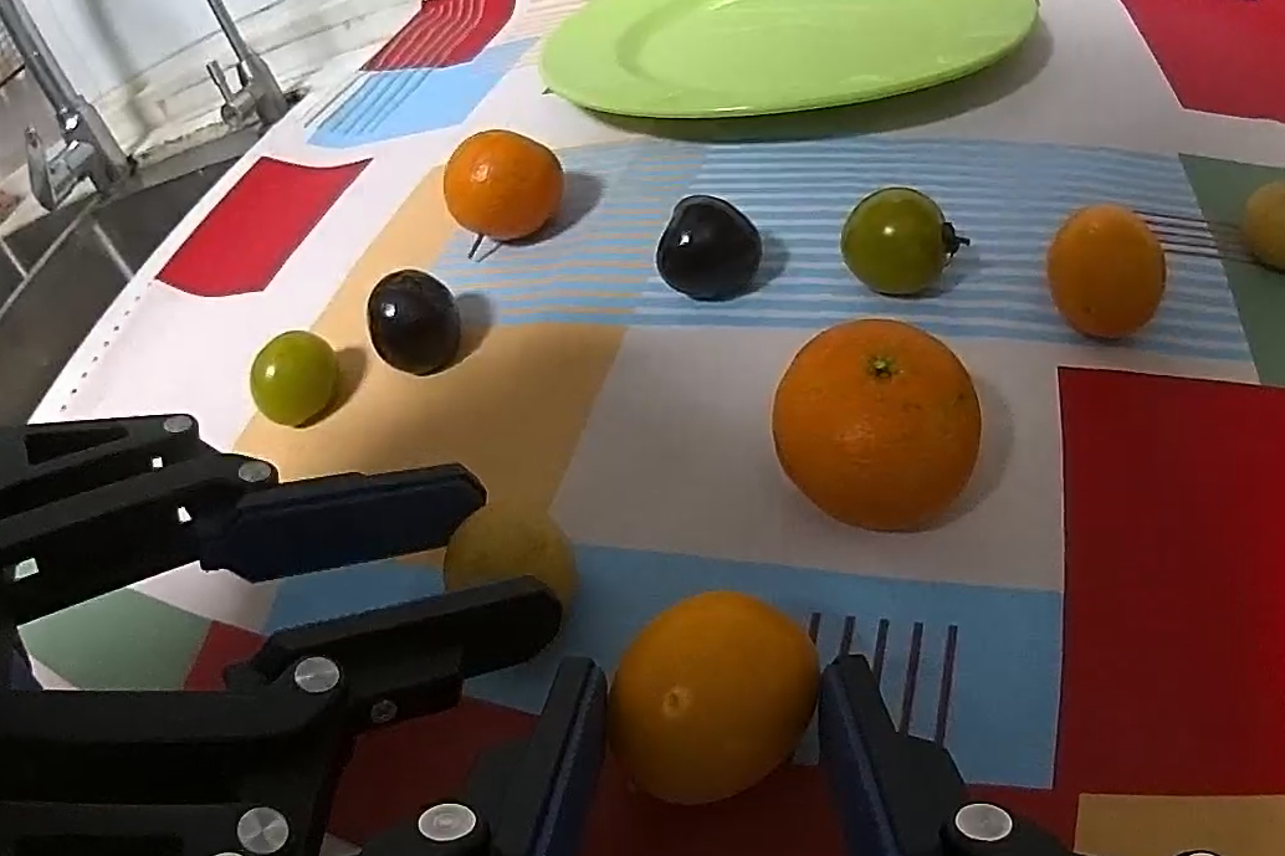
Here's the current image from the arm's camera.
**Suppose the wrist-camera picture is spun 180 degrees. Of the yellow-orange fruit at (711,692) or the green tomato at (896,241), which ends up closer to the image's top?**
the yellow-orange fruit

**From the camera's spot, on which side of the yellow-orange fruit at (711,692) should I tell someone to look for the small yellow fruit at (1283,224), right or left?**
right

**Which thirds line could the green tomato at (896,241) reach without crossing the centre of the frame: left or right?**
right

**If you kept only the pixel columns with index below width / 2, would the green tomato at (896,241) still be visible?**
no

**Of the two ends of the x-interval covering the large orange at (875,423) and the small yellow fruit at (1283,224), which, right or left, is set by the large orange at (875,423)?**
left

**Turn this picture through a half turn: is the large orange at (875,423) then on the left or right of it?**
left

